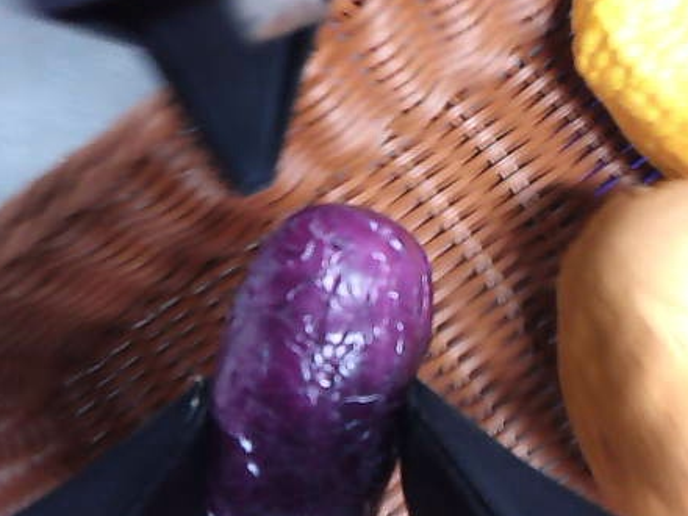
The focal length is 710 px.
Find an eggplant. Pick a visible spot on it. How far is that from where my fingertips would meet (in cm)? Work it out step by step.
Where the fingertips would meet: pixel (305, 401), depth ≈ 13.3 cm
Eggplant: pixel (327, 338), depth ≈ 9.7 cm
Forward = object depth - fingertip depth = 9.7 - 13.3 = -3.6 cm
Right of the fingertips ≈ 0.3 cm
Down from the fingertips ≈ -1.6 cm
Total distance = √(forward² + right² + down²) = √((-3.6)² + 0.3² + (-1.6)²) = 4.0 cm
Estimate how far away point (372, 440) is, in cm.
10.2
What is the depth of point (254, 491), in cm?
8.9
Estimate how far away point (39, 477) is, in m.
0.205
